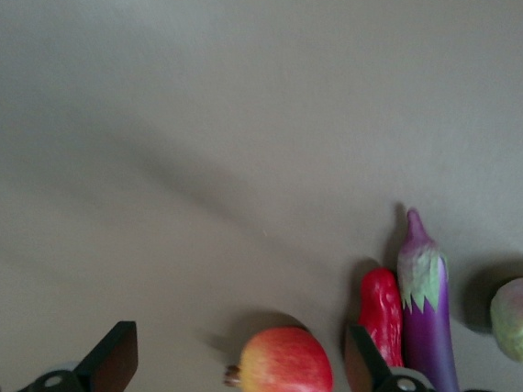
If the red chili pepper at x=381, y=316 were pushed to the right in the image, would it end up nearer the photo's centre? Answer: No.
If I flick the purple eggplant sideways toward whichever left-or-right border of the image is farthest, does it go left or right? Answer: Left.
